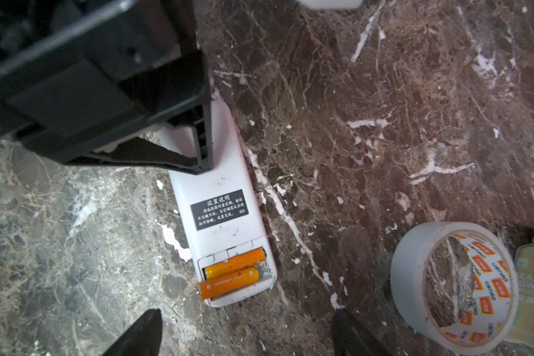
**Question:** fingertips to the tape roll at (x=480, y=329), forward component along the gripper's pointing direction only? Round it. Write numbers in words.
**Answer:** five centimetres

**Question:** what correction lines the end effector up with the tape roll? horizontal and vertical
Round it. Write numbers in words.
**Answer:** right: nineteen centimetres, down: eight centimetres

